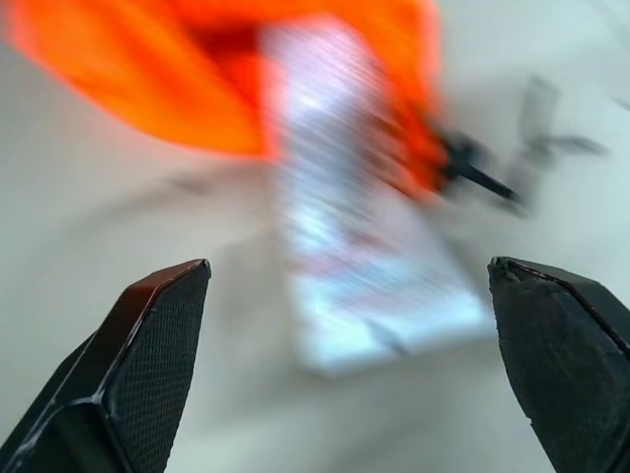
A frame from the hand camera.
What distance separates the surface at <375, 163> from the blurred tube near <345, 195>? A rough figure will do. Reply in plain English.
In the real scene, the surface at <375, 163> and the blurred tube near <345, 195> are separated by 2 cm, point to point.

Give the depth of the surface at <375, 163> relative to the camera. A rough figure will do. Reply in plain English.
The surface at <375, 163> is at a depth of 15 cm.

How far does the camera sit from the surface at <226, 140>? A rough figure will do. Reply in plain English.
The depth of the surface at <226, 140> is 15 cm.

Depth estimate for the surface at <493, 192>, please. A rough figure will do. Reply in plain English.
The surface at <493, 192> has a depth from the camera of 15 cm.

Could you tell me how far apart the surface at <534, 426> and the surface at <493, 192> really are? A rough figure will do. Reply in plain English.
The straight-line distance between the surface at <534, 426> and the surface at <493, 192> is 10 cm.

What margin of depth does the surface at <375, 151> have over the surface at <534, 426>? A rough figure will do. Reply in plain English.
The surface at <375, 151> is farther from the camera than the surface at <534, 426> by 7 cm.

I want to know how far the surface at <359, 347> is from the surface at <375, 151>. A rough figure will do. Reply in plain English.
Taking depth into account, the surface at <359, 347> and the surface at <375, 151> are 7 cm apart.

Give the range difference of the blurred tube near <345, 195> relative to the surface at <508, 272>. A rough figure will do. Reply in plain English.
The distance from the camera to the blurred tube near <345, 195> exceeds that to the surface at <508, 272> by 5 cm.

